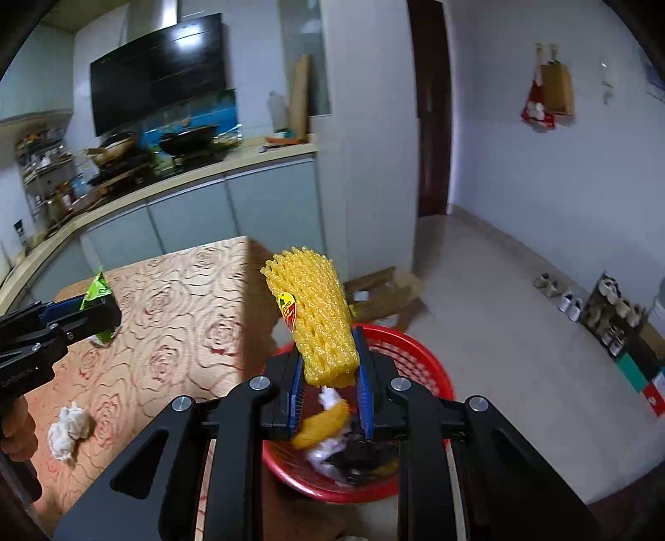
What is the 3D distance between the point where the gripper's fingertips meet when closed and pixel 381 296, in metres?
0.91

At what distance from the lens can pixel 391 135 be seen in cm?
78.0

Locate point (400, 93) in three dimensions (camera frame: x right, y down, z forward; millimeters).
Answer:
(243, -620, 697)

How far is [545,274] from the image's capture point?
1.21 metres

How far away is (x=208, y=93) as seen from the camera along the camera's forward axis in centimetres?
101.8

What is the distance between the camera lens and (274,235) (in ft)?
3.72

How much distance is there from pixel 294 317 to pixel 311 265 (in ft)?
0.11

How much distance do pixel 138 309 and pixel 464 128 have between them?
7.624 ft

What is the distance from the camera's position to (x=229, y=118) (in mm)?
1216

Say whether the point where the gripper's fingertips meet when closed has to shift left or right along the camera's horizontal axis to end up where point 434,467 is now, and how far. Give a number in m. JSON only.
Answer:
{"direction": "right", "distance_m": 0.023}

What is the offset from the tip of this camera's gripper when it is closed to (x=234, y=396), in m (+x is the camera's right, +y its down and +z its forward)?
(-0.031, 0.002, -0.059)

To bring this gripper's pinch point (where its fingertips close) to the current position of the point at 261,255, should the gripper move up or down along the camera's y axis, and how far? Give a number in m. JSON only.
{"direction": "up", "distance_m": 0.075}

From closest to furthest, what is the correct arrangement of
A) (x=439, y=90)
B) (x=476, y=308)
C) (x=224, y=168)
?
(x=224, y=168) → (x=476, y=308) → (x=439, y=90)

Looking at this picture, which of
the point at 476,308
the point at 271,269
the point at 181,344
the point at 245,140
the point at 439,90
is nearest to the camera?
the point at 271,269

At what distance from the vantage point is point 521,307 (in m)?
1.14

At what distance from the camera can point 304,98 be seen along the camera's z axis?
86.2 cm

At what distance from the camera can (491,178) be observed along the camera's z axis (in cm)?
161.0

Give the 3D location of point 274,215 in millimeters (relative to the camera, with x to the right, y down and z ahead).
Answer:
(-244, -252, 1083)

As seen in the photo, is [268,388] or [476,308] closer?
[268,388]

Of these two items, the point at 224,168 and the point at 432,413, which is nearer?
the point at 432,413

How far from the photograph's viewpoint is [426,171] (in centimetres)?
190.8

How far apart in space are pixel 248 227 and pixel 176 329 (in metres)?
0.82

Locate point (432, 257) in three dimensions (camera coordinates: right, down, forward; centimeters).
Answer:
(67.7, -10.7, 160.9)

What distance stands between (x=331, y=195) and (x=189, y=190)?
58.2 cm

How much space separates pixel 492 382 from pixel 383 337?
2.961 ft

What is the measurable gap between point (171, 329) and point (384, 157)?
0.82m
